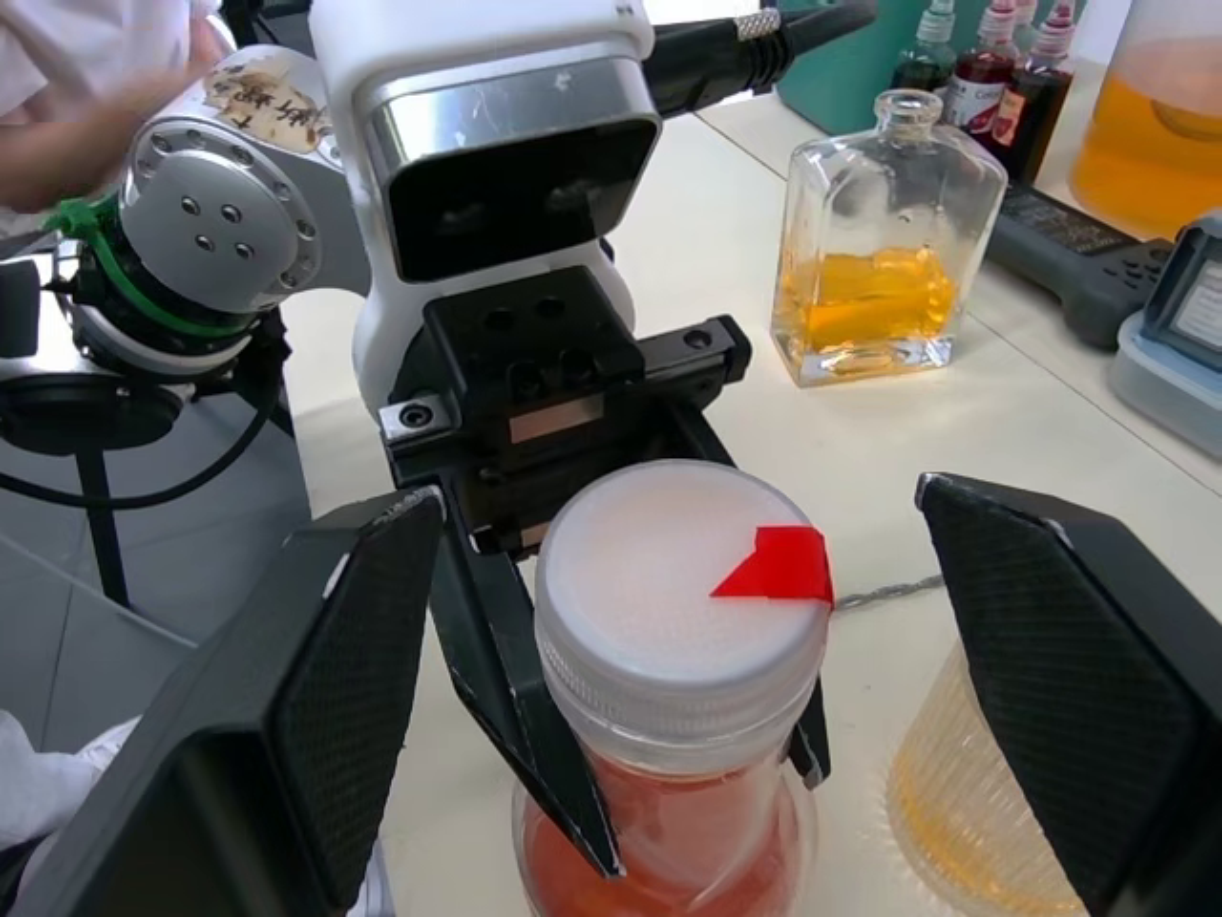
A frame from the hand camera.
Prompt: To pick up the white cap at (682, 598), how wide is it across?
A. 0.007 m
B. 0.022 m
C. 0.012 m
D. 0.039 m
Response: D

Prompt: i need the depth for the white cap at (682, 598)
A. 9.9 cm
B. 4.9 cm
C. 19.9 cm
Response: A

